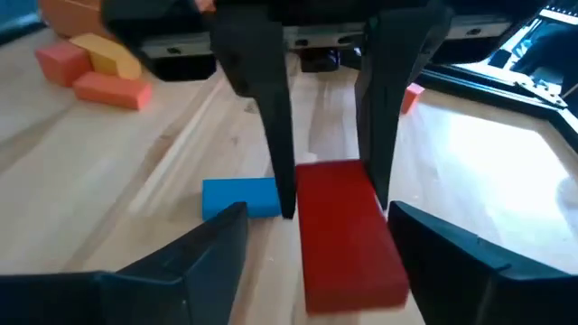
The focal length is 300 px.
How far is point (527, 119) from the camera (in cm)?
45.9
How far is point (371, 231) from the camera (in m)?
0.095
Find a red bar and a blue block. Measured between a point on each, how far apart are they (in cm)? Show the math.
Red bar: at (354, 272), depth: about 8.4 cm
Blue block: at (254, 190), depth: about 22.8 cm
Difference in the image plane: about 4.9 cm
Depth difference = 22.8 - 8.4 = 14.4 cm
Distance = sqrt(difference in the image plane^2 + depth difference^2) = sqrt(4.9^2 + 14.4^2) = 15.2 cm
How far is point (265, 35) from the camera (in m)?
0.108
